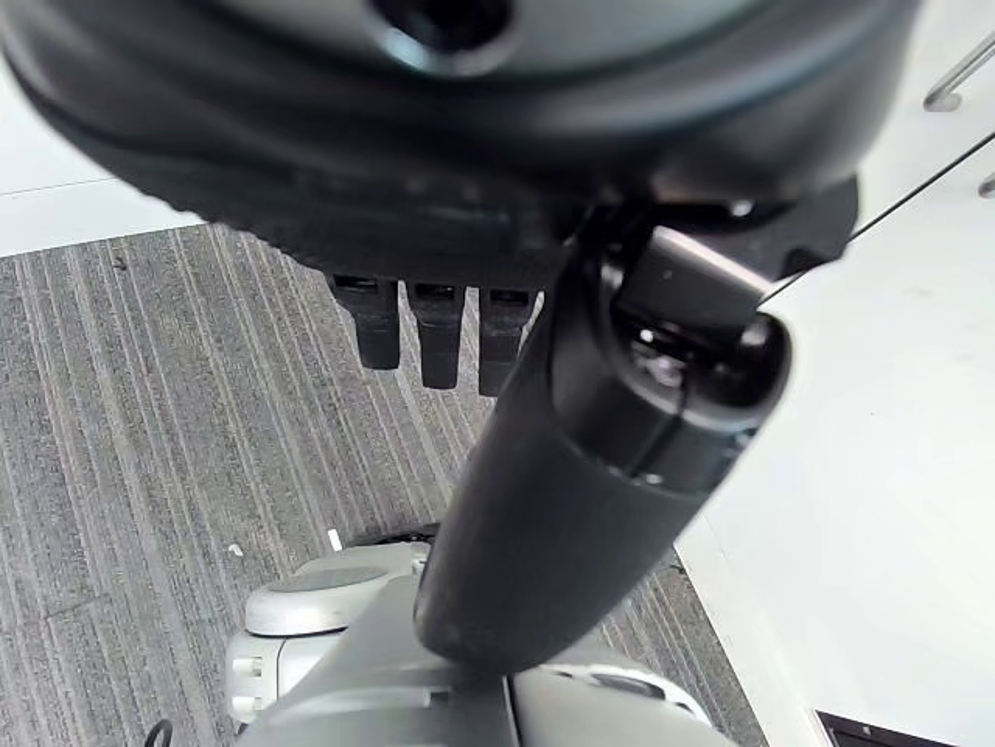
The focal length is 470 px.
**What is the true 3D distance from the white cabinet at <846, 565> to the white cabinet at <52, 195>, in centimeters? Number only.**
92.2

